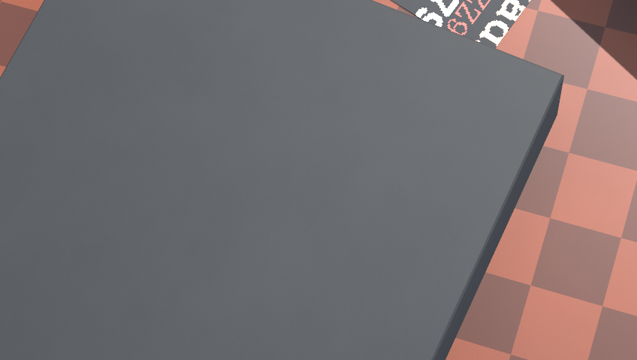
point (532, 265) z distance from camera: 50.5 cm.
nearer to lens (point (476, 274) / point (10, 52)): Point (476, 274).
dist point (273, 235) to point (476, 274): 7.8 cm.
